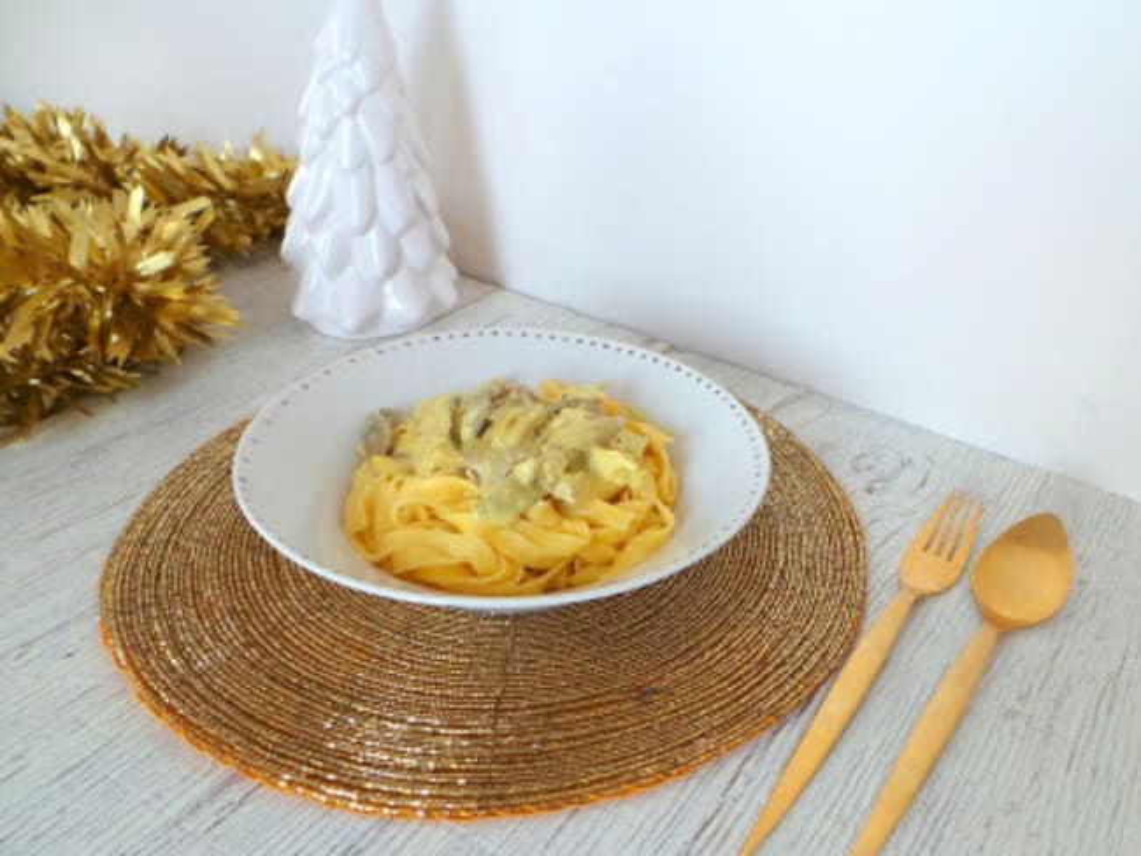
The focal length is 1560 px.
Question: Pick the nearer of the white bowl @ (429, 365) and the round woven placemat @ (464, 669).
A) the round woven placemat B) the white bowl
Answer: A) the round woven placemat

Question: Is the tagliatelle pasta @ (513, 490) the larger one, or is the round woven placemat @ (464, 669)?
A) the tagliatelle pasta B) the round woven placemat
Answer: B) the round woven placemat

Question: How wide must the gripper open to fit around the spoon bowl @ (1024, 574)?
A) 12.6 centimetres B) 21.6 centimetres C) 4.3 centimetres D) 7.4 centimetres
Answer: C) 4.3 centimetres

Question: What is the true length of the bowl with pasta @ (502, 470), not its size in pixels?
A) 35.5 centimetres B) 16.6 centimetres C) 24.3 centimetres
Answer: C) 24.3 centimetres

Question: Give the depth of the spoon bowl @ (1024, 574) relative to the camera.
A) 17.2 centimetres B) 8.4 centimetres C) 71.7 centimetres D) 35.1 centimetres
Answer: C) 71.7 centimetres

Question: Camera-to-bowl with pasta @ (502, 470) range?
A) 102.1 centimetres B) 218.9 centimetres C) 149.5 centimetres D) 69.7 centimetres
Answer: D) 69.7 centimetres

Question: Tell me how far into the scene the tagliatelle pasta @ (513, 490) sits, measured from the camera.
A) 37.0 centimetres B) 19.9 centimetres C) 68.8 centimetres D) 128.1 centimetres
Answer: C) 68.8 centimetres

